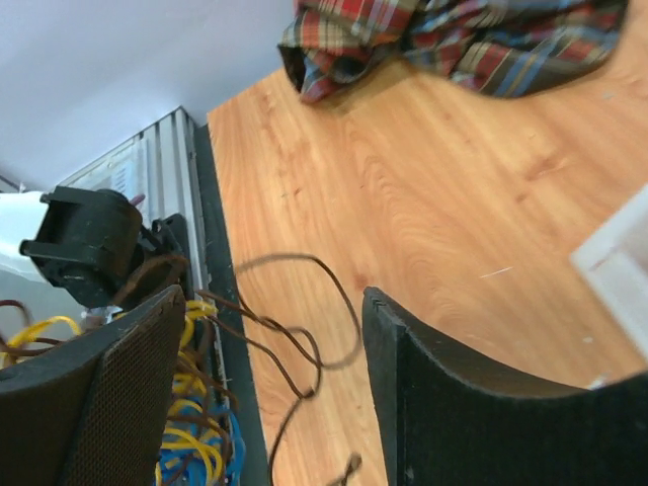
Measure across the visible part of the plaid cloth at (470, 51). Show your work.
True size ≈ 29.7 cm
Opposite edges: (280, 51), (611, 51)
Size in the image = 611 - 280 = 331 px
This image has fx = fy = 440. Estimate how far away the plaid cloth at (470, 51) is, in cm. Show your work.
Distance = focal length · true size / size in the image = 440 · 29.7 / 331 = 39.5 cm
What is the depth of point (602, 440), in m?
0.040
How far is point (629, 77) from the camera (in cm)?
34.6
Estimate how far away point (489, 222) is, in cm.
34.1
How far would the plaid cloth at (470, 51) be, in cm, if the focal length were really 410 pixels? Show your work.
Distance = focal length · true size / size in the image = 410 · 29.7 / 331 = 36.8 cm
